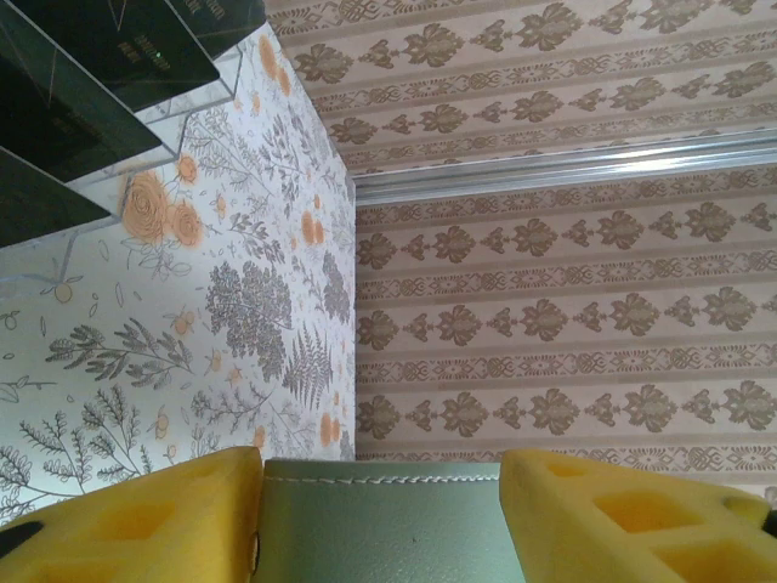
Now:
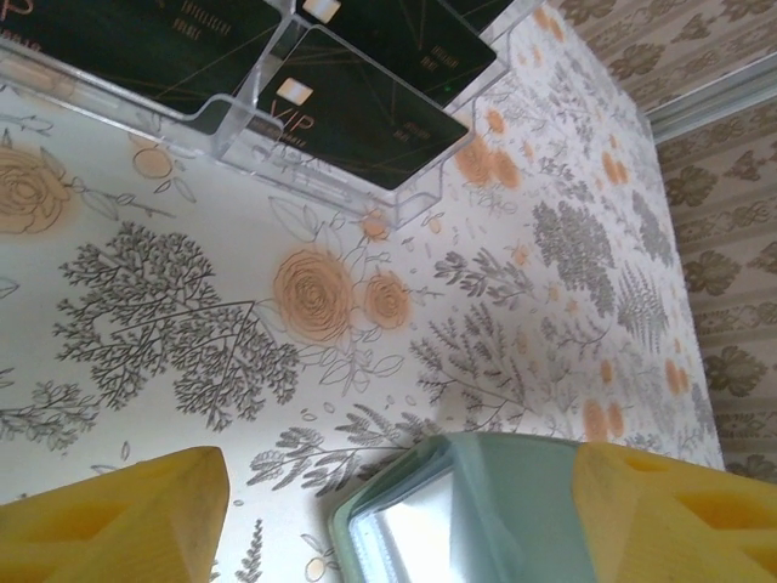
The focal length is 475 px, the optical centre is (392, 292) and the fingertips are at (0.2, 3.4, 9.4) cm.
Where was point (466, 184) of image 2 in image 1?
[127, 240]
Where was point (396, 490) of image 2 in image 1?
out of view
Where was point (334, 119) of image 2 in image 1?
out of view
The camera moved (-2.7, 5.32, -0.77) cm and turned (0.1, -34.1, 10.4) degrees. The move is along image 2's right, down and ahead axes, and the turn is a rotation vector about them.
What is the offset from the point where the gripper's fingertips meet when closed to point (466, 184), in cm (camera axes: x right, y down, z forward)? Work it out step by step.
Same point in image 1: (127, 240)
Lens distortion: small
Corrected for the turn = (127, 240) rotated by (-0.1, 34.1, -10.4) degrees = (428, 266)
Disparity in y = 266 - 184 = 82 px
Pixels from centre = 266 - 292 = -26 px
Depth = (focal length × move down - pixels from centre × move ahead) / disparity = (475 × 5.32 - (-26) × (-0.77)) / 82 = (2527 - 20.02) / 82 = 2506.98 / 82 = 30.6 cm
Right of the camera = (x - centre x) × depth / focal length = (466 - 392) × 30.6 / 475 = 4.8 cm
Down from the camera = (y - centre y) × depth / focal length = (184 - 292) × 30.6 / 475 = -7.0 cm
From the fingertips = (right, down, depth) - fingertips = (4.8, -7.0, 30.6) - (0.2, 3.4, 9.4) = (4.6, -10.4, 21.2) cm
Would closing now pinch that exact spot? no
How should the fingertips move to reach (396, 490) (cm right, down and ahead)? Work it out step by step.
Same point in image 1: out of view, so can't triangulate
Estimated depth ≈ 18.3 cm
Right of the camera = (x - centre x) × depth / focal length = (396 - 392) × 18.3 / 475 = 0.2 cm
Down from the camera = (y - centre y) × depth / focal length = (490 - 292) × 18.3 / 475 = 7.6 cm
From the fingertips = (right, down, depth) - fingertips = (0.2, 7.6, 18.3) - (0.2, 3.4, 9.4) = (0.0, 4.2, 8.9) cm
Would closing now pinch that exact spot? no
